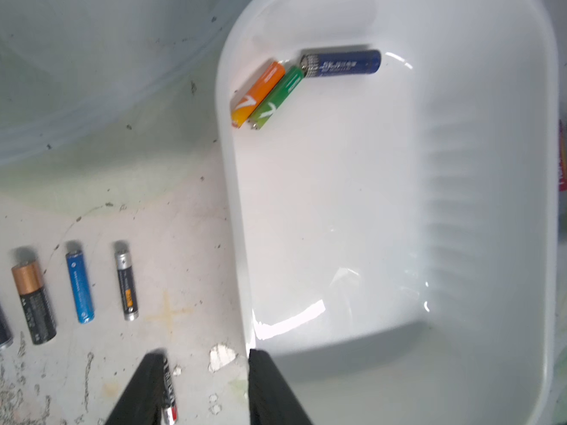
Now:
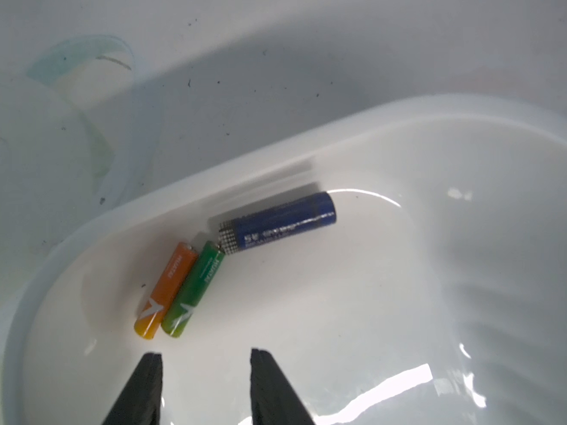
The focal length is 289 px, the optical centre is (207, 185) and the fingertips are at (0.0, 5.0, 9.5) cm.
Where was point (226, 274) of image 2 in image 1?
[299, 94]
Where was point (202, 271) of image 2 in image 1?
[288, 83]
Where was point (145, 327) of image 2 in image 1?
[238, 117]
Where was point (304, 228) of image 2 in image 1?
[359, 69]
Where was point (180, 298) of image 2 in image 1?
[268, 99]
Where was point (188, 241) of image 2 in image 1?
[279, 63]
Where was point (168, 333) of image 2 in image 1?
[252, 125]
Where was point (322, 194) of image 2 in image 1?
[374, 51]
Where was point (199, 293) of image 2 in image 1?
[281, 99]
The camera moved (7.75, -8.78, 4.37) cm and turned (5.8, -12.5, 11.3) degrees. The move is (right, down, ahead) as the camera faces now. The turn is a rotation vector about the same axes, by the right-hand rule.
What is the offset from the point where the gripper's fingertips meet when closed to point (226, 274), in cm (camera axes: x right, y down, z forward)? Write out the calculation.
Match in image 1: (299, 94)
Lens distortion: small
With the camera's turn undone = (299, 94) rotated by (-5.8, 12.5, -11.3) degrees = (351, 95)
Disparity in y = 95 − 274 = -179 px
Pixels from centre = 95 − 185 = -90 px
Depth = (focal length × move down − pixels from centre × move ahead) ÷ disparity = (289 × (-8.78) − (-90) × 4.37) ÷ (-179) = (-2537.42 − (-393.3)) ÷ (-179) = -2144.12 ÷ (-179) = 12.0 cm
Right of the camera ≈ 0.8 cm
Down from the camera ≈ 3.4 cm
From the fingertips = (right, down, depth) − fingertips = (0.8, 3.4, 12.0) − (0.0, 5.0, 9.5) = (0.8, -1.6, 2.5) cm
Between the fingers? no
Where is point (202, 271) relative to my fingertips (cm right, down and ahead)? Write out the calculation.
Match in image 1: (288, 83)
Lens distortion: small
With the camera's turn undone = (288, 83) rotated by (-5.8, 12.5, -11.3) degrees = (336, 87)
Disparity in y = 87 − 271 = -184 px
Pixels from centre = 87 − 185 = -98 px
Depth = (focal length × move down − pixels from centre × move ahead) ÷ disparity = (289 × (-8.78) − (-98) × 4.37) ÷ (-184) = (-2537.42 − (-428.26)) ÷ (-184) = -2109.16 ÷ (-184) = 11.5 cm
Right of the camera ≈ -0.2 cm
Down from the camera ≈ 3.2 cm
From the fingertips = (right, down, depth) − fingertips = (-0.2, 3.2, 11.5) − (0.0, 5.0, 9.5) = (-0.2, -1.8, 2.0) cm
Between the fingers? no
